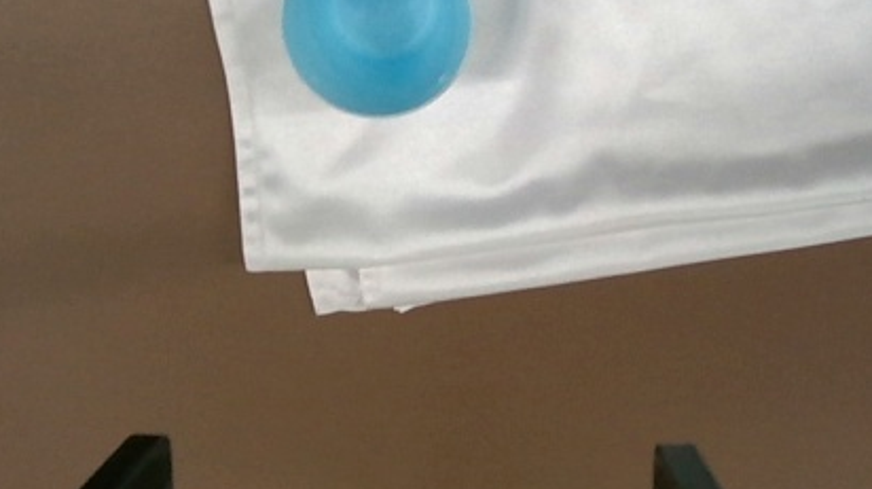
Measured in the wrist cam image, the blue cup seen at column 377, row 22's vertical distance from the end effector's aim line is 10.6 cm up.
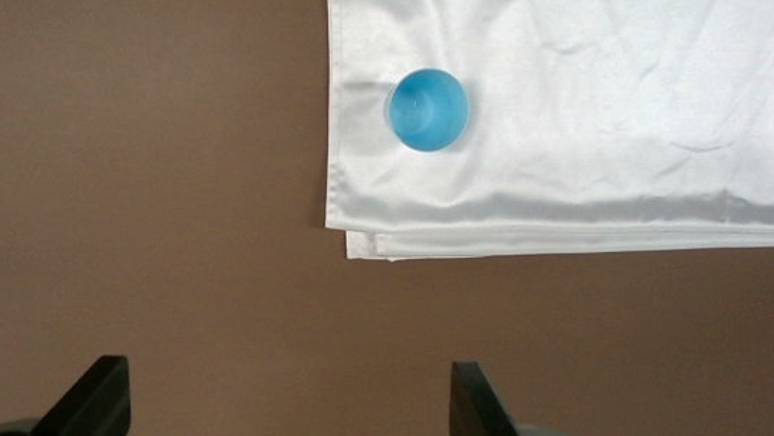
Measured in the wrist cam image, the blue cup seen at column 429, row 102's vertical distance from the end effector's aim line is 10.1 cm up.
